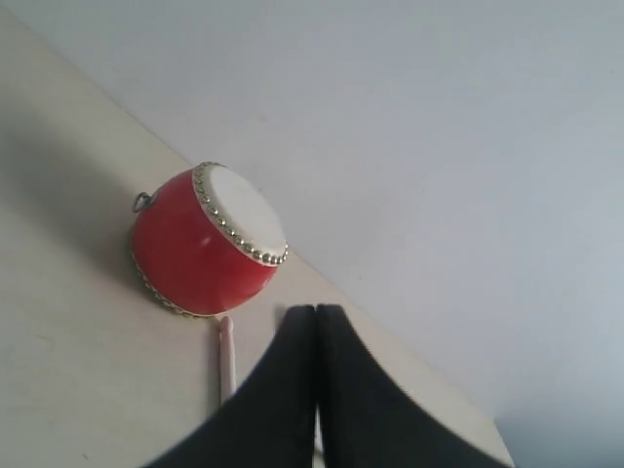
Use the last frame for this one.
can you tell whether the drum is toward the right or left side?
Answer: left
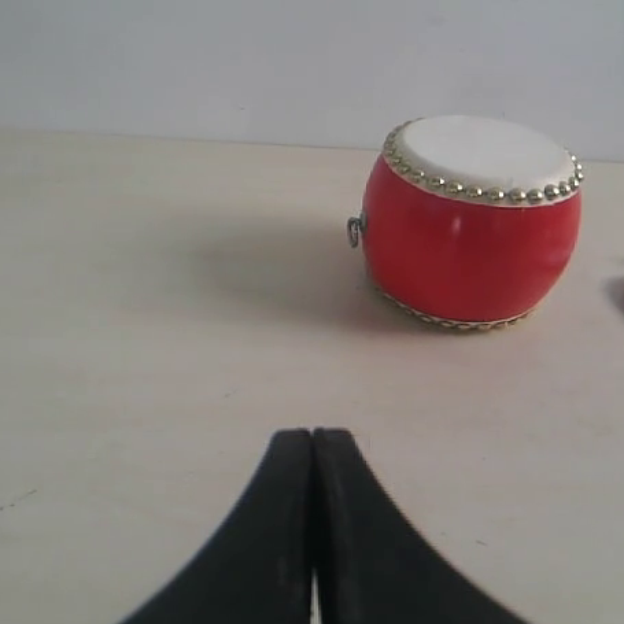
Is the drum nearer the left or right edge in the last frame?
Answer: right
